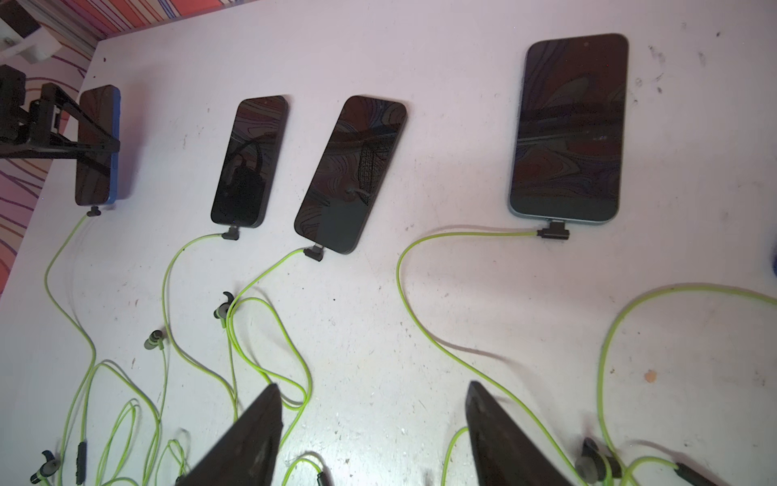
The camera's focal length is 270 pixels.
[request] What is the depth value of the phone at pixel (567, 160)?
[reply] ~211 millimeters
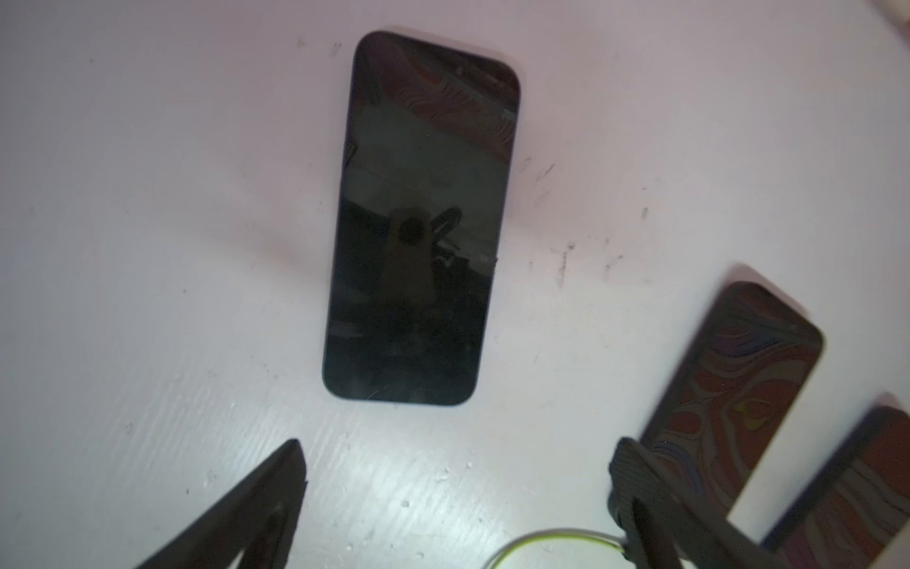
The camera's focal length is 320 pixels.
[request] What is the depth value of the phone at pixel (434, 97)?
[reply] ~133 millimeters
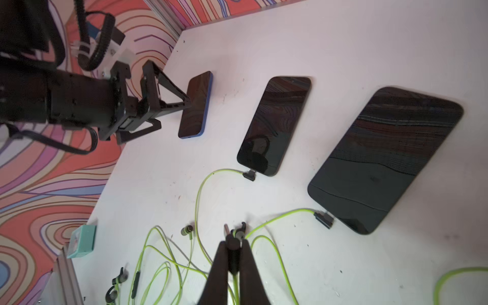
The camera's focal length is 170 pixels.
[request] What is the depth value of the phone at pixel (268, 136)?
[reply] ~259 millimeters
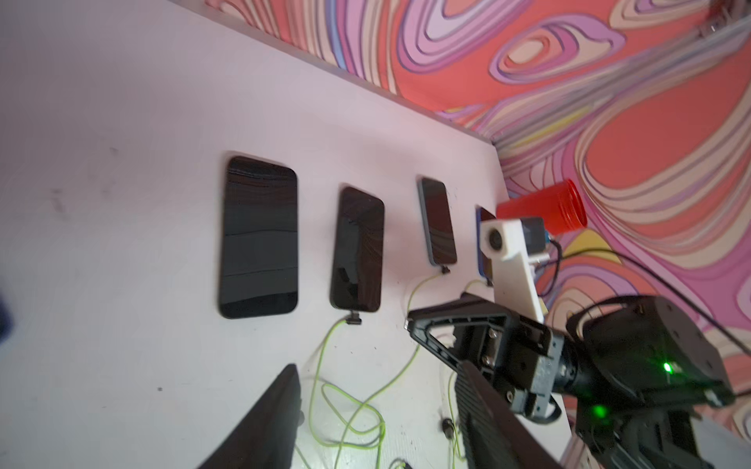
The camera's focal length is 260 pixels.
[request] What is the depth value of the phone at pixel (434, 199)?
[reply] ~469 millimeters
